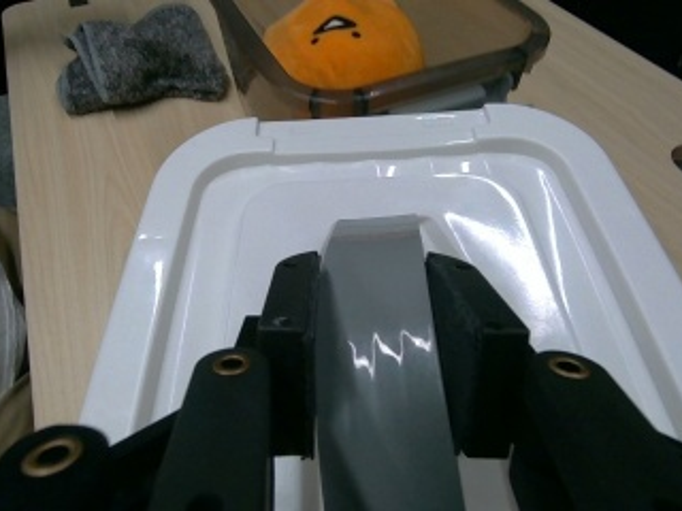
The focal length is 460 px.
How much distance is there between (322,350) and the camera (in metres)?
0.079

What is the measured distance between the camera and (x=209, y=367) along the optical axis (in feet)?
0.216

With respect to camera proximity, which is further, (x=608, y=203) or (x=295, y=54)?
(x=295, y=54)

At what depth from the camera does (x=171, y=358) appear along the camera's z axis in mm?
117

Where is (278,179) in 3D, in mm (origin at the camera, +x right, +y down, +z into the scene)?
(-23, -28, 171)

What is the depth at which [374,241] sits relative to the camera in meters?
0.096

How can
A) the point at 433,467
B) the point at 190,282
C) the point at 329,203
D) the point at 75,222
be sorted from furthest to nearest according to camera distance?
the point at 75,222 → the point at 329,203 → the point at 190,282 → the point at 433,467

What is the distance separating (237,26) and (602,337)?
0.247 meters

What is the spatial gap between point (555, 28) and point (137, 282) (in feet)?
1.833

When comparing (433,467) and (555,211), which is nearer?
(433,467)

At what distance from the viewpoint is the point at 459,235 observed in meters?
0.155

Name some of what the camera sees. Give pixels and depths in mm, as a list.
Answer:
- grey handle [382, 352]: 77 mm

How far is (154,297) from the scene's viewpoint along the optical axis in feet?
0.415

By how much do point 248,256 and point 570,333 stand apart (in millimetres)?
89

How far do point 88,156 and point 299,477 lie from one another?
0.377 meters

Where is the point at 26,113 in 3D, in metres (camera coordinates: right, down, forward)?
(-0.290, -0.131, 0.414)

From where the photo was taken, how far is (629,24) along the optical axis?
1.522 metres

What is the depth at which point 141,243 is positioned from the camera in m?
0.146
